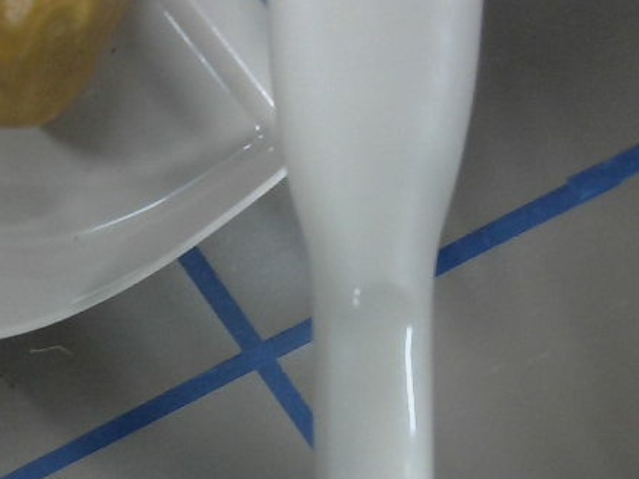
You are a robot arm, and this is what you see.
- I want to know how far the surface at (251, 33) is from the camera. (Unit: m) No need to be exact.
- About 0.23 m
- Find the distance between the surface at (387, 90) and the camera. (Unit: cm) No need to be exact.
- About 12 cm
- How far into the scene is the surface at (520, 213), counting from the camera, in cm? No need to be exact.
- About 25 cm
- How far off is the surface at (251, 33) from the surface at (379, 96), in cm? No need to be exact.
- About 12 cm
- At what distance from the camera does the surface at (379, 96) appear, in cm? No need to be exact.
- About 12 cm
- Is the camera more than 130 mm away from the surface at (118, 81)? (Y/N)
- Y
